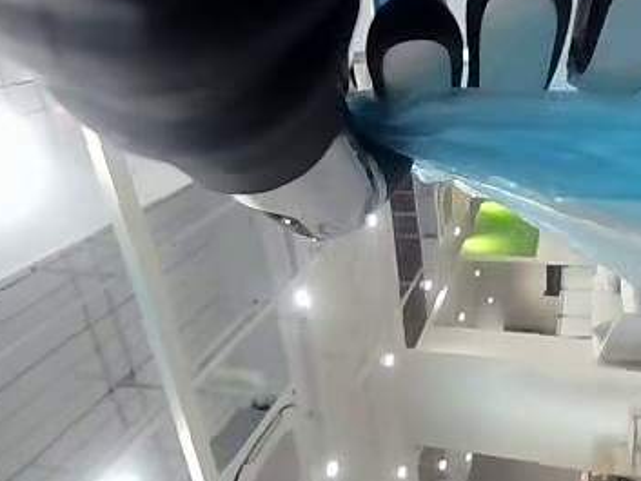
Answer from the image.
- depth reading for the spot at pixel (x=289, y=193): 0.087 m
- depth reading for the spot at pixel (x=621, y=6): 0.085 m
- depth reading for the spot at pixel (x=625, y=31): 0.088 m
